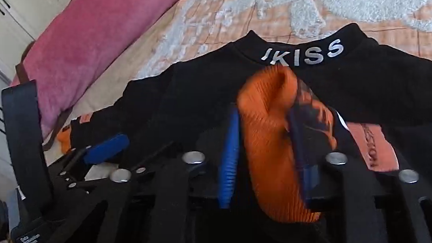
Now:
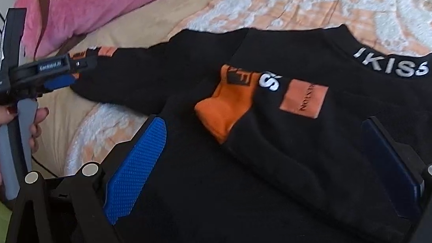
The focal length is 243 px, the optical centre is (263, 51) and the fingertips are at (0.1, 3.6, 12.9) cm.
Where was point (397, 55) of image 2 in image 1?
[305, 43]
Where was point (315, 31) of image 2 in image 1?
[226, 46]
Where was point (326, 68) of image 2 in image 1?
[238, 81]
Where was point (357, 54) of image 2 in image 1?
[264, 57]
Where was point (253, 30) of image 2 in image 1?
[178, 65]
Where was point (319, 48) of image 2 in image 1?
[230, 63]
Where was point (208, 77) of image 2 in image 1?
[150, 119]
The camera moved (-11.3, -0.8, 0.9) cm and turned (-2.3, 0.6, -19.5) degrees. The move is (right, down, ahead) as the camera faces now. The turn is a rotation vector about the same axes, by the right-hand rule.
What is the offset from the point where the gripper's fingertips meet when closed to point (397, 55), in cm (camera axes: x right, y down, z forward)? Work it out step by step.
In image 1: (305, 43)
Lens distortion: too large to triangulate
Depth by eye ~ 24.9 cm
Right of the camera ~ 15.5 cm
Down from the camera ~ 0.5 cm
Offset = (right, down, depth) - fingertips = (15.5, 0.5, 24.9) - (0.1, 3.6, 12.9) = (15.4, -3.1, 12.0) cm
Between the fingers? no
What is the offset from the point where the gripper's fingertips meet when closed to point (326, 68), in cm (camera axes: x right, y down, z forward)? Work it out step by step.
In image 1: (238, 81)
Lens distortion: small
With the camera's turn undone = (238, 81) rotated by (2.3, -0.6, 19.5) degrees = (229, 61)
Shift in x = 229 - 326 = -97 px
Pixels from centre = 229 - 263 = -34 px
Depth = (focal length * move right - pixels from centre * move ahead) / shift = (243 * (-11.3) - (-34) * 0.9) / (-97) = (-2745.9 - (-30.6)) / (-97) = -2715.3 / (-97) = 28.0 cm
Right of the camera ~ 7.5 cm
Down from the camera ~ 2.0 cm
Offset = (right, down, depth) - fingertips = (7.5, 2.0, 28.0) - (0.1, 3.6, 12.9) = (7.4, -1.6, 15.1) cm
Between the fingers? no
